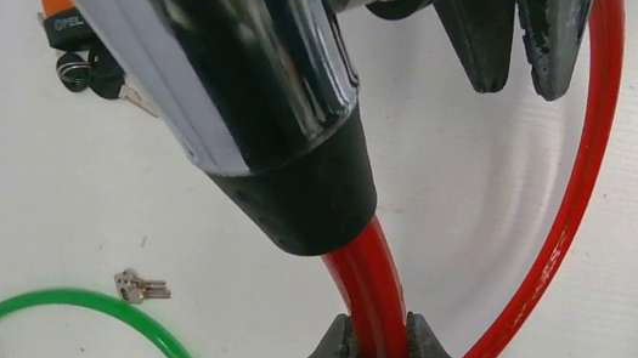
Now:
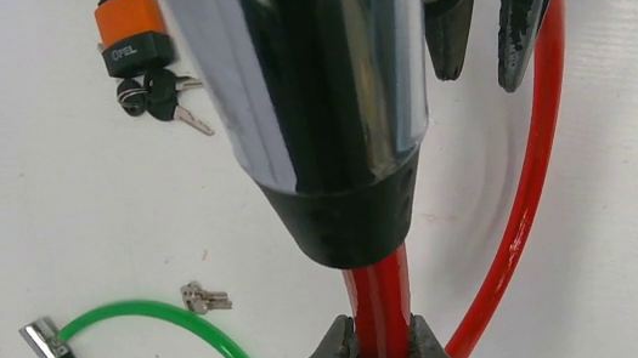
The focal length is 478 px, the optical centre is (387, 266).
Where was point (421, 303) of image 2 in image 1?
hidden
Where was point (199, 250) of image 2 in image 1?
[138, 236]
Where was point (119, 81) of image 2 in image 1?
[60, 54]
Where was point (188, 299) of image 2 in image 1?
[123, 287]
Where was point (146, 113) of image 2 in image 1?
[88, 90]
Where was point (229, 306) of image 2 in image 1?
[167, 295]
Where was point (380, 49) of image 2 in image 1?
moved
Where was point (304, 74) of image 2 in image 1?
moved
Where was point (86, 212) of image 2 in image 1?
[11, 192]
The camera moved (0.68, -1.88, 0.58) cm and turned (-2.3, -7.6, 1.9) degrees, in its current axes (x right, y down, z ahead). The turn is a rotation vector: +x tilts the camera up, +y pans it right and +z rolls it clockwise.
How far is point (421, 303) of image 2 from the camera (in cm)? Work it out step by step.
Same point in image 1: hidden, so can't triangulate
Depth by eye ~ 31.9 cm
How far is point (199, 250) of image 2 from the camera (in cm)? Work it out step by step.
Same point in image 1: (138, 236)
Lens distortion: small
With the camera's turn undone = (138, 236) rotated by (2.3, 7.6, -1.9) degrees = (212, 226)
Disparity in y = 226 - 250 = -24 px
Pixels from centre = 226 - 266 = -40 px
Depth = (focal length * move down - pixels from centre * move ahead) / disparity = (478 * (-1.88) - (-40) * 0.58) / (-24) = (-898.64 - (-23.2)) / (-24) = -875.44 / (-24) = 36.5 cm
